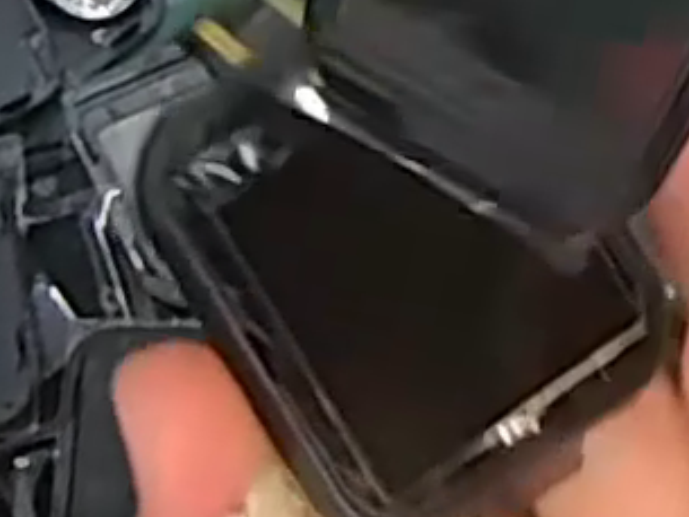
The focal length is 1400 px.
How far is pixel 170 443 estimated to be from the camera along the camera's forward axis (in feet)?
0.375

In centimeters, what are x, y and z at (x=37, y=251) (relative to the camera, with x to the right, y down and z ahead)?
(-4.6, -0.1, 20.9)

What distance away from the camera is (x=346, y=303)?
0.413ft

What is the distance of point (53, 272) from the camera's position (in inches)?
8.22

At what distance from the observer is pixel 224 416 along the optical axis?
11.6 centimetres

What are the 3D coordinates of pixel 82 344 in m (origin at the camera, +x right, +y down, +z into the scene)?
(-0.038, 0.012, 0.205)

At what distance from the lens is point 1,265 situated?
8.07 inches

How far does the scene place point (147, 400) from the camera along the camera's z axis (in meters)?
0.115

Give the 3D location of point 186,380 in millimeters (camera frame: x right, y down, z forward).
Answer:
(-13, 10, 117)

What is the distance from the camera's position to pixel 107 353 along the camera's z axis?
0.205 m

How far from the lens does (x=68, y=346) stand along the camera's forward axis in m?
0.206

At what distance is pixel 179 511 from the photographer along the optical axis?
114mm
